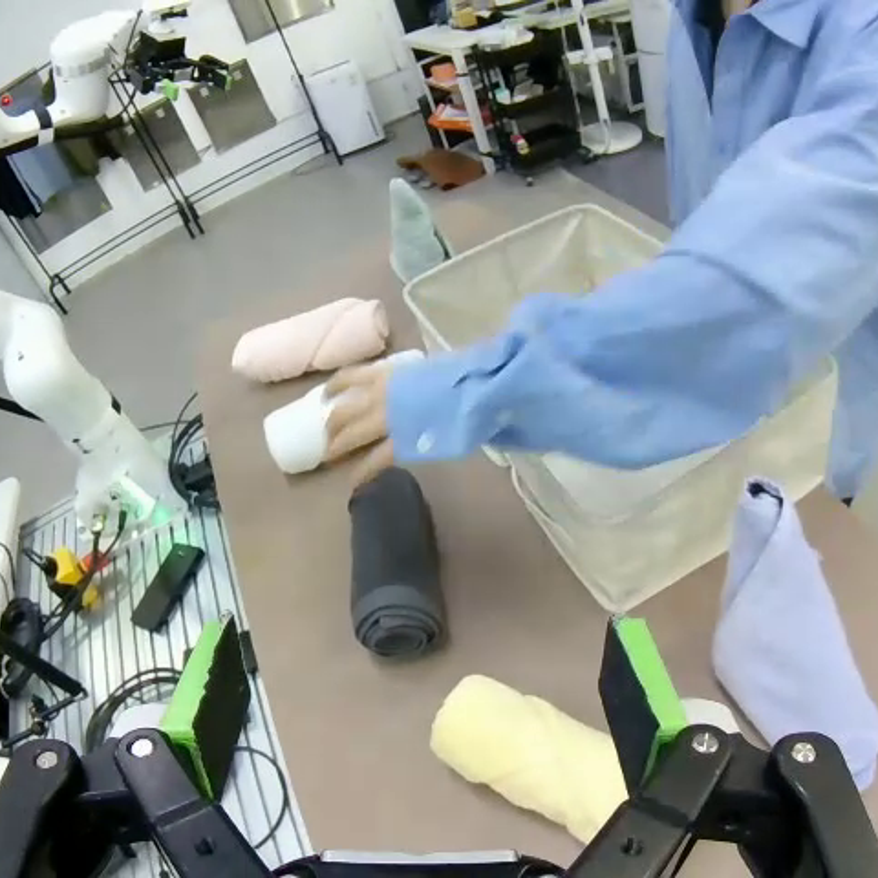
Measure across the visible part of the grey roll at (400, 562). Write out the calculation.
Physical span ≈ 8.9 cm
Edge pixels: (351, 568), (440, 558)
Span in pixels = √((440 - 351)² + (568 - 558)²) = 90 px
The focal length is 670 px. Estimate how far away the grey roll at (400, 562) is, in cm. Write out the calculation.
Depth = focal length · physical span / span in pixels = 670 · 8.9 / 90 = 66.3 cm
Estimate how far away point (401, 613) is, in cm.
57.2
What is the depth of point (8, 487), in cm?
122.5
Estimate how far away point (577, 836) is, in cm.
42.8
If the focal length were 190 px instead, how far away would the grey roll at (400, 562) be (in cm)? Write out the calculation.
Depth = focal length · physical span / span in pixels = 190 · 8.9 / 90 = 18.8 cm
